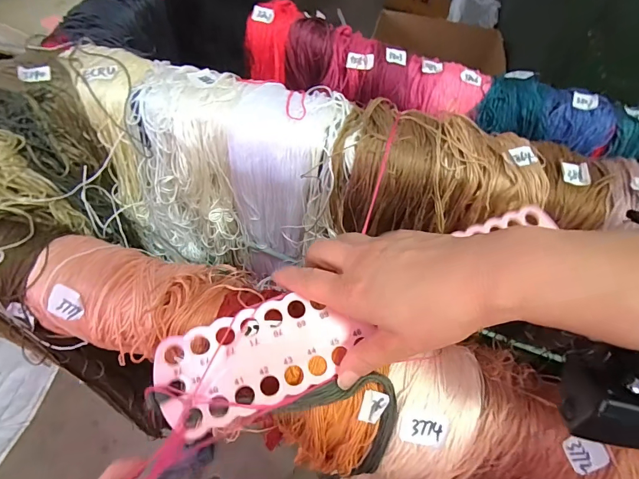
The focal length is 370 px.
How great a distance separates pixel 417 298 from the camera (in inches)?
7.58

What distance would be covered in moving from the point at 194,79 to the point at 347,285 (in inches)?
9.09

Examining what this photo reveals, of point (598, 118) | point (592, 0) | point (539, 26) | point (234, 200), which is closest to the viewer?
point (234, 200)

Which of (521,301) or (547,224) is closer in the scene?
(521,301)

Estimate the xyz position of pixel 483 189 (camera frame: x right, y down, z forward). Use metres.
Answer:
(0.123, -0.038, 0.290)

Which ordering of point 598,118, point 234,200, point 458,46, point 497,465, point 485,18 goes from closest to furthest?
point 497,465
point 234,200
point 598,118
point 458,46
point 485,18

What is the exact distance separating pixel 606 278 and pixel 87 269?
0.280 m

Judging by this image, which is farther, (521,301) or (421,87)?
(421,87)

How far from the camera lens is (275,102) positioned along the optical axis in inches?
12.06

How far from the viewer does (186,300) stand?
24.1 cm

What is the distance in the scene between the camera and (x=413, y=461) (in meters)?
0.241

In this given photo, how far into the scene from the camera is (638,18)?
0.717 meters

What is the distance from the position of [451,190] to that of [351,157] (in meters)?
0.082

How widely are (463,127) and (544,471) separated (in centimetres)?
24.5

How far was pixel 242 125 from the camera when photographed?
0.977 ft

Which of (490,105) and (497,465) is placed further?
(490,105)

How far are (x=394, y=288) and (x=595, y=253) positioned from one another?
0.282 feet

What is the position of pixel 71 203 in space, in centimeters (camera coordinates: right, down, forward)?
(-21.3, -3.1, 30.5)

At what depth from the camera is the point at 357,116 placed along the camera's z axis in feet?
1.012

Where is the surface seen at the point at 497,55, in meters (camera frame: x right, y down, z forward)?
(0.589, -0.617, 1.287)

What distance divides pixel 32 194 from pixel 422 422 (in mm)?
320

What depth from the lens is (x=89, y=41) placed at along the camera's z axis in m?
0.334

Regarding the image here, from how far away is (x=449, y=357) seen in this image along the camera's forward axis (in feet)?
0.835
